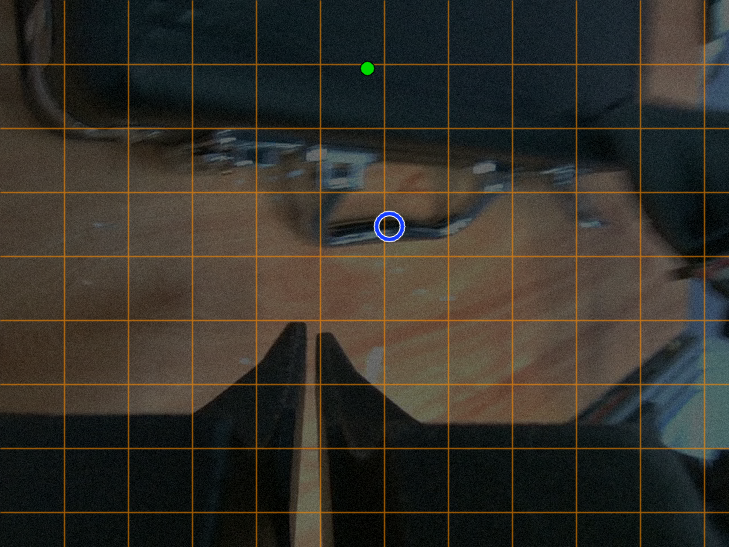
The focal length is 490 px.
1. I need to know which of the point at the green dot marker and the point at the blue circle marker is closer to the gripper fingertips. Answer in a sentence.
The answer is the point at the green dot marker.
